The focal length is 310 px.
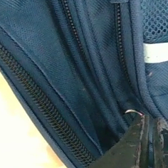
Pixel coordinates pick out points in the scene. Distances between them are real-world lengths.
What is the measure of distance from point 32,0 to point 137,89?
0.215ft

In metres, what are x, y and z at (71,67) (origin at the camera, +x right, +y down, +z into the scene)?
(-0.005, -0.008, 0.158)

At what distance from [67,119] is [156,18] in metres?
0.066

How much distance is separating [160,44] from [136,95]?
1.06 inches

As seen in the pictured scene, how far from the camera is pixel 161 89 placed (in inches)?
5.70

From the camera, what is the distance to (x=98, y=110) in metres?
0.159

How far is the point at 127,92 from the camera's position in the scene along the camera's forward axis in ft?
0.491

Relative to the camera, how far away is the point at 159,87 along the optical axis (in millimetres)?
144

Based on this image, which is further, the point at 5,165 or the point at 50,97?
the point at 5,165

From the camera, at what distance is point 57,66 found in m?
0.155

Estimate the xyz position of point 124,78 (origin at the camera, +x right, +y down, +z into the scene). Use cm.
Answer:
(2.0, -0.3, 14.8)

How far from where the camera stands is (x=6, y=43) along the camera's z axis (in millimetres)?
147

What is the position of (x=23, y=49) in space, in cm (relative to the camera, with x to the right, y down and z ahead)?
(-2.7, -1.6, 14.9)

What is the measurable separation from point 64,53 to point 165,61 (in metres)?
0.050

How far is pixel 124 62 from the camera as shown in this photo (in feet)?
0.469

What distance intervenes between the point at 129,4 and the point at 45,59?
0.049 meters

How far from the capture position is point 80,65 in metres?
0.154

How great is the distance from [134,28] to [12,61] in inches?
2.28

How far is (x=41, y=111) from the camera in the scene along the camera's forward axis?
0.155m
